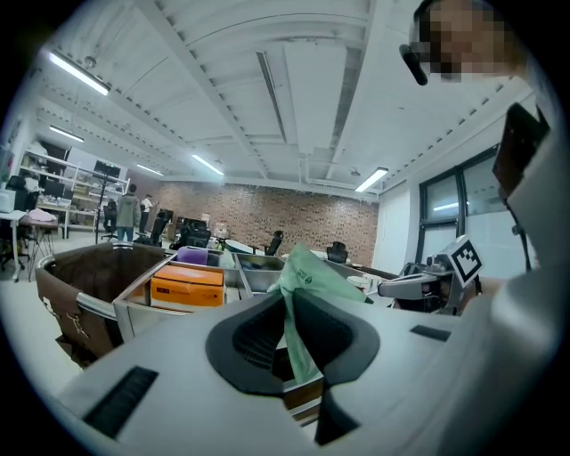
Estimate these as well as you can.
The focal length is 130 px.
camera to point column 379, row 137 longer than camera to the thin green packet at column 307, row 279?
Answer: Yes
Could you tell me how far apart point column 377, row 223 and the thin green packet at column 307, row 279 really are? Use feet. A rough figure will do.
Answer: Around 14 feet
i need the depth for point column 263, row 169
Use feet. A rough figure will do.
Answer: Around 11 feet
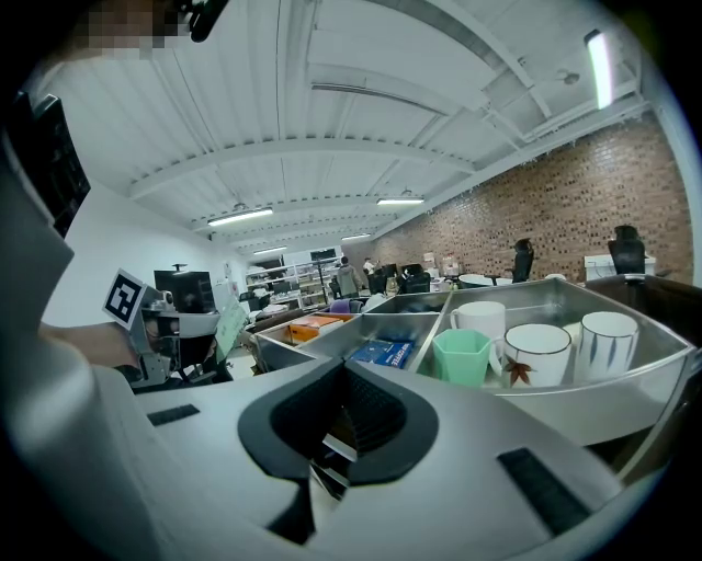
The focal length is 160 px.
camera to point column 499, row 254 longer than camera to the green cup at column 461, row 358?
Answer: Yes
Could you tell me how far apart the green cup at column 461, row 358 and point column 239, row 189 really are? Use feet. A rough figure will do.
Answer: Around 11 feet
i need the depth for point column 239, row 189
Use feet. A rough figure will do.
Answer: Around 7 feet
